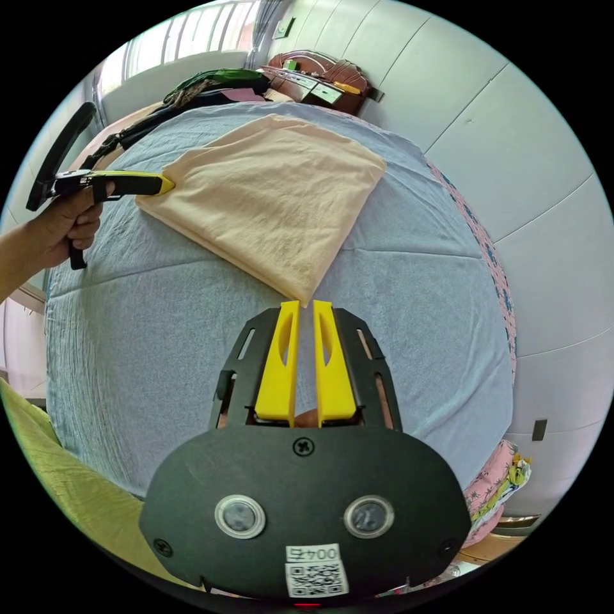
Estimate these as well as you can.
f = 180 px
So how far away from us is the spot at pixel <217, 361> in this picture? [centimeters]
13.7 cm
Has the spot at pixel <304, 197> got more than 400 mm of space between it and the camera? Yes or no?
no
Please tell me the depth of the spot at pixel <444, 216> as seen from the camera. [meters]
0.319 m
